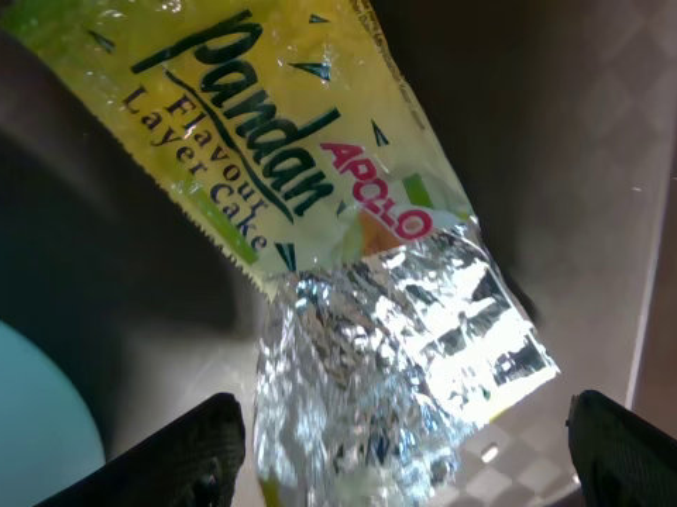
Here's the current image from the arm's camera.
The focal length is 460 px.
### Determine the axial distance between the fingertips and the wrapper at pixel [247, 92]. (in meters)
~0.019 m

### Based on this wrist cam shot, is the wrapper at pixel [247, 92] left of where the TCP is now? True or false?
True

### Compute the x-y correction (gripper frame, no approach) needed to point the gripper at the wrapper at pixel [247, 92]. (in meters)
Left by 0.028 m and up by 0.062 m

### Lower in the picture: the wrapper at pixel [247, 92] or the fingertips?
The fingertips

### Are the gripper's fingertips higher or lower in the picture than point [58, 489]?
Higher

